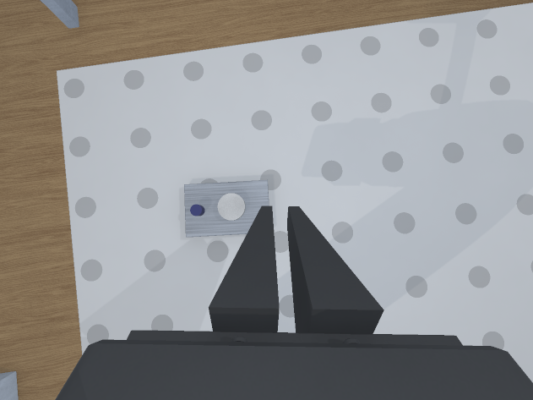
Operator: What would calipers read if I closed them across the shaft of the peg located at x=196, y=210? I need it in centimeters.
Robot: 1.0
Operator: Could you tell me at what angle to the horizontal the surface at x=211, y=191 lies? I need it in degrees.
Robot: 0
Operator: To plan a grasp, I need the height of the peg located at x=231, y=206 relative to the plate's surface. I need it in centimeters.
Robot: 0.7
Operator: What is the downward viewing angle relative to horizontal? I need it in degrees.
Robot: 85
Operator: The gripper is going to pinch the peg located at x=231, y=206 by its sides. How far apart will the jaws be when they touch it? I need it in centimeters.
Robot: 2.4
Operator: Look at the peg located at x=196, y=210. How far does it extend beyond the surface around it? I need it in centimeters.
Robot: 1.1
